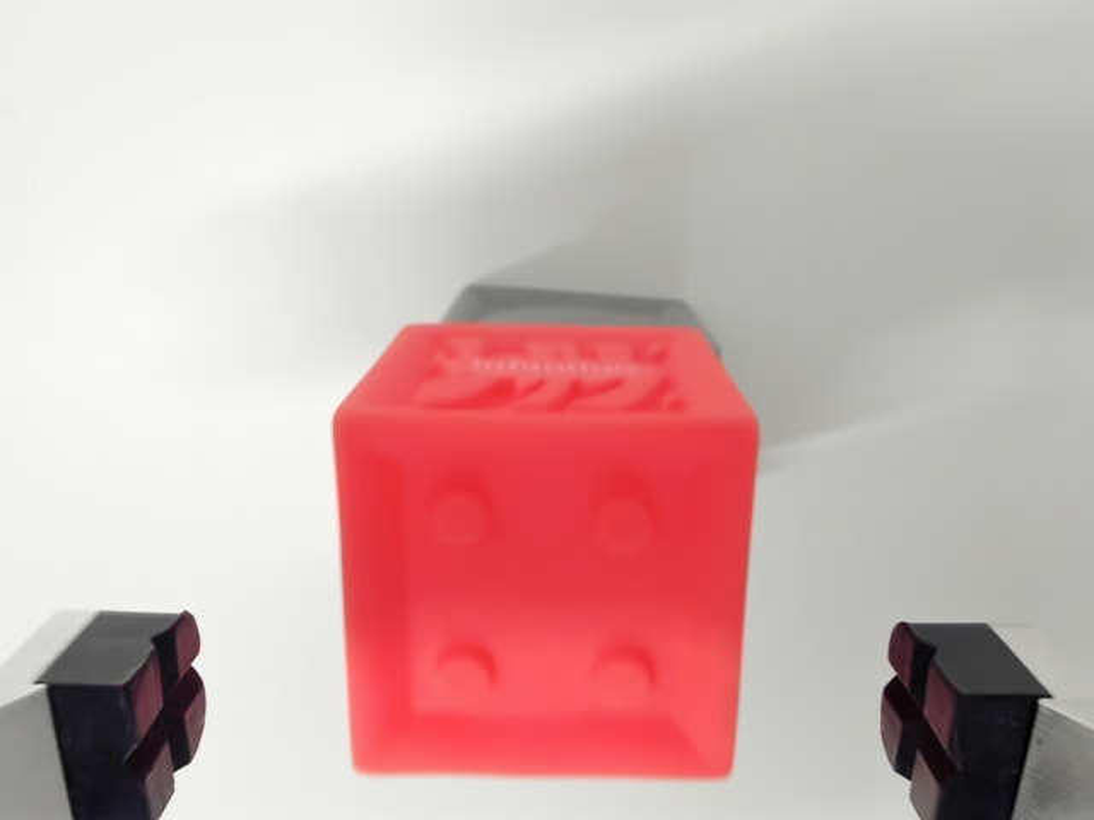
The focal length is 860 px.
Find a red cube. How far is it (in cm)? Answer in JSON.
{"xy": [544, 482], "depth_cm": 11.3}
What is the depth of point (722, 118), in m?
0.198
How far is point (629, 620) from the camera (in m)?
0.119
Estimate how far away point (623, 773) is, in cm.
12.4
